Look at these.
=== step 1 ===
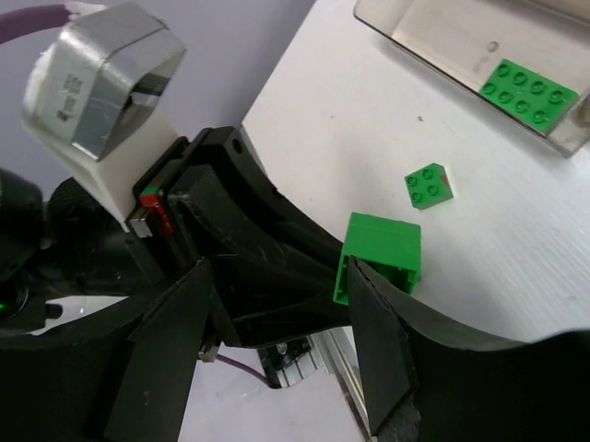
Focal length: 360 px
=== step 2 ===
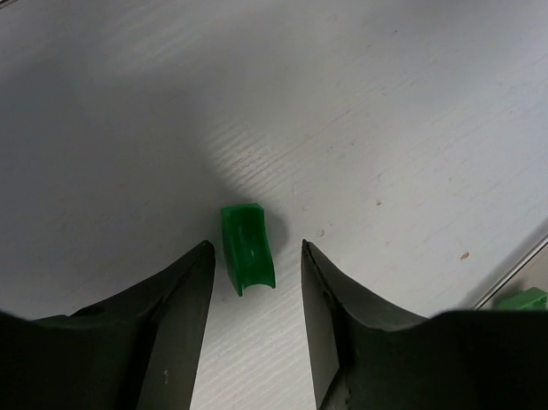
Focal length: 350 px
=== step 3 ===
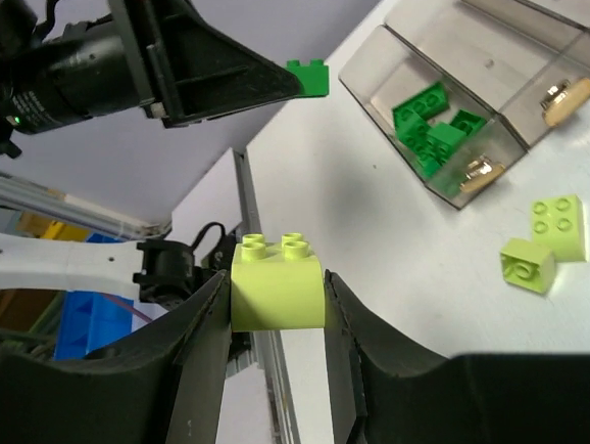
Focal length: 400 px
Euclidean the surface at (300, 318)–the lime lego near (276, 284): 14 mm.
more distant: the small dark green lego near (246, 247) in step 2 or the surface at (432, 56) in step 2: The surface at (432, 56) in step 2.
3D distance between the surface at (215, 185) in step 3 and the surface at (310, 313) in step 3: 666 mm.
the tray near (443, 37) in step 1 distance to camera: 341 mm.
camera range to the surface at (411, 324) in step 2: 66 mm.
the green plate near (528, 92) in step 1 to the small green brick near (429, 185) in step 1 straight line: 100 mm.
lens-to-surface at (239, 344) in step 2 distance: 171 mm.
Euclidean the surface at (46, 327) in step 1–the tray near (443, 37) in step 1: 400 mm.
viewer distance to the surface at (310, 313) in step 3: 135 mm.
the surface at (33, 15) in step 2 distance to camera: 108 mm.
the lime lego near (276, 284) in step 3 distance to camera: 135 mm.
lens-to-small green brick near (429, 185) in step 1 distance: 319 mm.
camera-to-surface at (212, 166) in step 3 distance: 815 mm.
